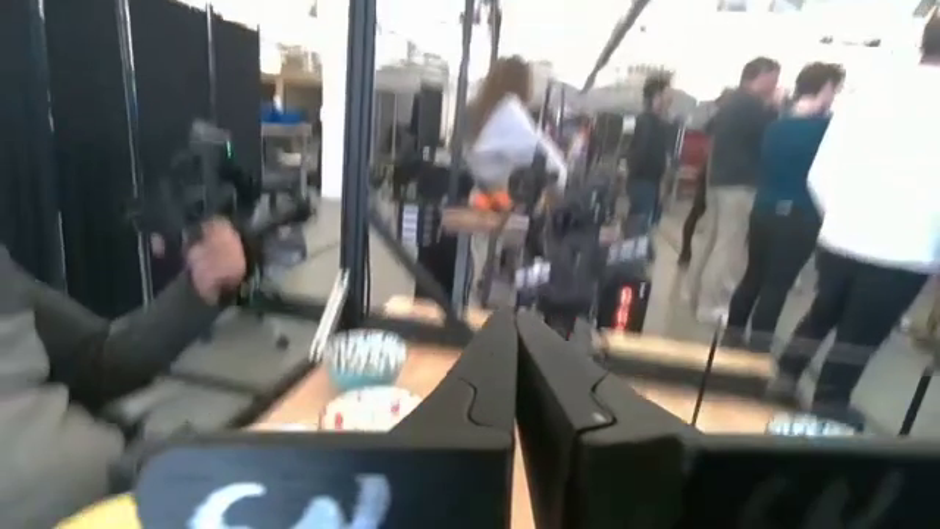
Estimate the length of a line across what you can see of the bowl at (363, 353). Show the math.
Actual size ≈ 11.0 cm
Edges: (326, 364), (406, 351)
Size in pixels = √((406 - 326)² + (364 - 351)²) = 81 px
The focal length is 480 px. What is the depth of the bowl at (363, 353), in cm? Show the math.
Distance = focal length · actual size / size in pixels = 480 · 11.0 / 81 = 65.2 cm
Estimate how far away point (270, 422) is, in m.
0.58
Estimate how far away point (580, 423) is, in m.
0.06
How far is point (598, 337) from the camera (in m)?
0.82
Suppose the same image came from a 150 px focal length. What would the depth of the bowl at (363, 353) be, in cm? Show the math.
Distance = focal length · actual size / size in pixels = 150 · 11.0 / 81 = 20.4 cm
